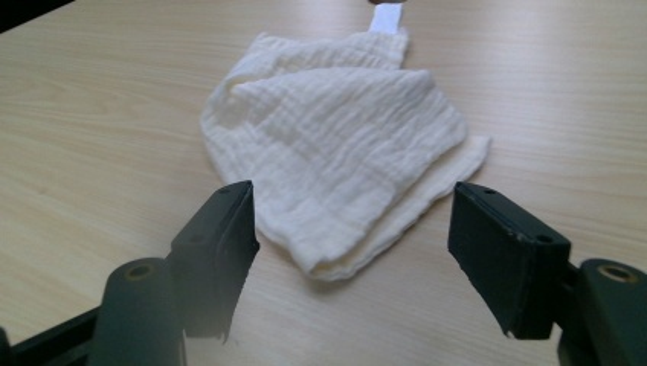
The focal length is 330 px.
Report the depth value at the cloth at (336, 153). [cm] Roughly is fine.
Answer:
22 centimeters
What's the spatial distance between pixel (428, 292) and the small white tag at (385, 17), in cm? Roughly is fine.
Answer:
31 centimeters
